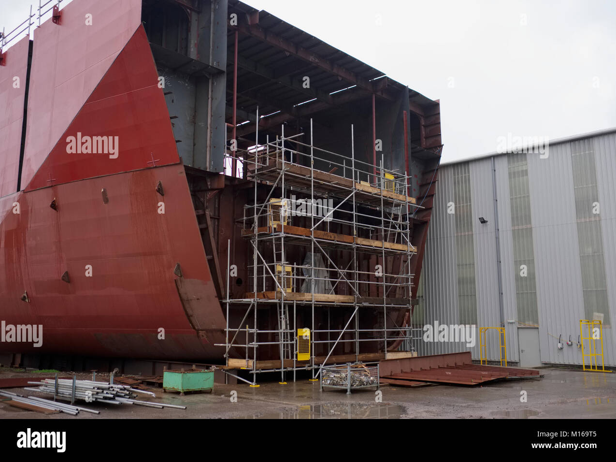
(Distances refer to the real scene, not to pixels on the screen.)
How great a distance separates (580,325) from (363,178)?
11100 millimetres

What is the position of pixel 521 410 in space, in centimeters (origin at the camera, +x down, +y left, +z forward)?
(374, -445, 1184)

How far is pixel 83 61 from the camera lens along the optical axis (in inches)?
700

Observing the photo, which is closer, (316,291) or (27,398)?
(27,398)

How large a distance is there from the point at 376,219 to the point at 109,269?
1141cm

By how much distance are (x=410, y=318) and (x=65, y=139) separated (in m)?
14.3

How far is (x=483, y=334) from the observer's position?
26705mm

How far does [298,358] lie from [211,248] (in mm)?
4502

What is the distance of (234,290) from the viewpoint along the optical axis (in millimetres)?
17964

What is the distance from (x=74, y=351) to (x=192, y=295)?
663 cm

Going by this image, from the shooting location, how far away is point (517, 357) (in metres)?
25.3

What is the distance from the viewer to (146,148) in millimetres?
16225

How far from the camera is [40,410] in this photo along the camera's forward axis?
11.0m

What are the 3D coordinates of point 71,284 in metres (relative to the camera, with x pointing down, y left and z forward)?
(1.74, 7.64, 18.30)

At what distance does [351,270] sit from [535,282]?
32.7 feet

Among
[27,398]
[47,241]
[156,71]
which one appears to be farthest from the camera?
[47,241]

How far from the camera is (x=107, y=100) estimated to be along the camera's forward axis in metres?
16.7

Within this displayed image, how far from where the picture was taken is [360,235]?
23.5 meters

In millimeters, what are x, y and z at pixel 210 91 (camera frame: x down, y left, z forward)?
(-4293, 2995, 17400)

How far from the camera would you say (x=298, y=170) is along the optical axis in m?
18.5
